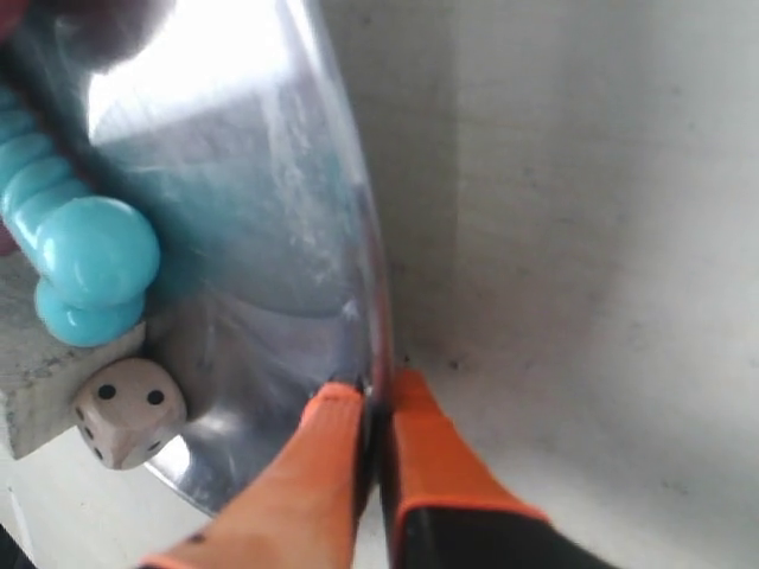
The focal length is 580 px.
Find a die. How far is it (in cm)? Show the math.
Position in the image: (129, 413)
Edges: (99, 371), (159, 451)
Size in pixels = √((159 − 99)² + (451 − 371)²) = 100 px
True size ≈ 3.0 cm
Distance = focal length × true size ÷ size in pixels = 580 × 3.0 ÷ 100 = 17.4 cm
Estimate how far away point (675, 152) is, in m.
0.09
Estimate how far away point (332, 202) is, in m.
0.12
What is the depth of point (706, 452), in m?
0.10
